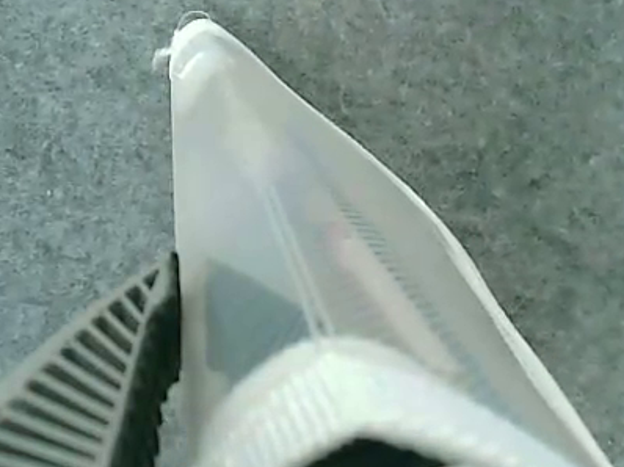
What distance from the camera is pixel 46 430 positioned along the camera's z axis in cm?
8.8

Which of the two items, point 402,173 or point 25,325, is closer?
point 25,325

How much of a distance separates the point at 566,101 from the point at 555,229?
2.18 inches

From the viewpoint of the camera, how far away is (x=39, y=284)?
26.7cm

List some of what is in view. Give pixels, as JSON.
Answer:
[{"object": "pouch", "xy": [293, 231]}]

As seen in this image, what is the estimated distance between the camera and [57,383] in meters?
0.10

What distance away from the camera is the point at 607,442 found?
0.33m

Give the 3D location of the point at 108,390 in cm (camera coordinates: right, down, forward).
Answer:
(-2.8, 2.2, 9.7)

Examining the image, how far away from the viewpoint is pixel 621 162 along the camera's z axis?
1.047 ft

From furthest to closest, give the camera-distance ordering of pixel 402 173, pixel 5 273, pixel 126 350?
pixel 402 173, pixel 5 273, pixel 126 350

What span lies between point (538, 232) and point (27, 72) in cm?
22.0

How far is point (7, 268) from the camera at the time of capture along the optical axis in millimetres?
264

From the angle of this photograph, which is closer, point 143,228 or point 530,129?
point 143,228

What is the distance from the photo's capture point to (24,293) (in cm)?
26.6

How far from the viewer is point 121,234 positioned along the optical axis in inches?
10.74

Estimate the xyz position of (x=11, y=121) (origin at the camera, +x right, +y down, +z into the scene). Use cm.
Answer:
(-11.4, -4.2, 26.0)

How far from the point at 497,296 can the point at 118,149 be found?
0.559ft

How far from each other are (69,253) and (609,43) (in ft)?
0.80
